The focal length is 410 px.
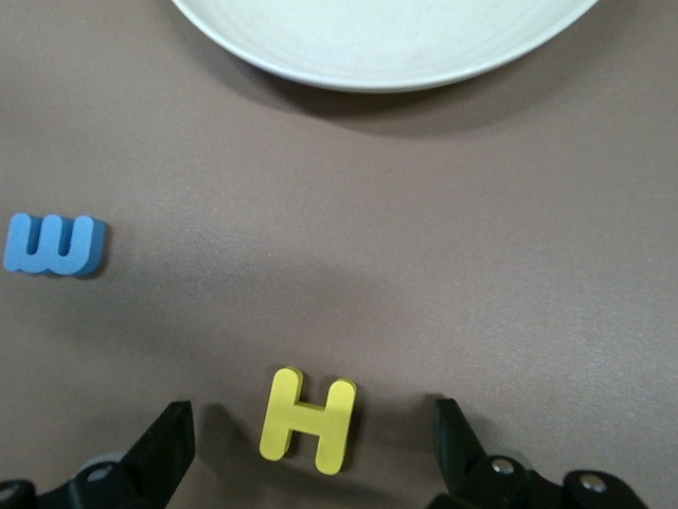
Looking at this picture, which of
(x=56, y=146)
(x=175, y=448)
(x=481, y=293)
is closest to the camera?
(x=175, y=448)

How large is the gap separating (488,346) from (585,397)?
3.7 cm

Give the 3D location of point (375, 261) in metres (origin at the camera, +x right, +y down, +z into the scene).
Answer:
(0.013, 0.002, 0.159)

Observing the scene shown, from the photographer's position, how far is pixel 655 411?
0.14 m

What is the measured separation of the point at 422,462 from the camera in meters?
0.15

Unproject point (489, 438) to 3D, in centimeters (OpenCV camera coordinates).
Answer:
(5.3, 6.5, 14.5)

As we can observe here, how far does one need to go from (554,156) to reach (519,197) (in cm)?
2.2

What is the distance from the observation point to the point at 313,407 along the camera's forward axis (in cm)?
14.6

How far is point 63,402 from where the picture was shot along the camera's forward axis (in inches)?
6.37

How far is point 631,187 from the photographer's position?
6.06 inches

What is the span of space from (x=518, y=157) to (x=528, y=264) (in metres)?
0.04

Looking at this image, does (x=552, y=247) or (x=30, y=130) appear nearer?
(x=552, y=247)

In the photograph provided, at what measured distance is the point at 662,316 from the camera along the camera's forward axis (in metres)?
0.15

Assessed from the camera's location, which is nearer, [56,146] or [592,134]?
[592,134]

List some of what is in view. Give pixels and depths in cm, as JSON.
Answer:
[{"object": "cream-white plate", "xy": [391, 42], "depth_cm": 16.7}]

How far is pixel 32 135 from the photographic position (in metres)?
0.18

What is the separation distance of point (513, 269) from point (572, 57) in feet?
0.30

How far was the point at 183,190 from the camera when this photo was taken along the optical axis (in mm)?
171
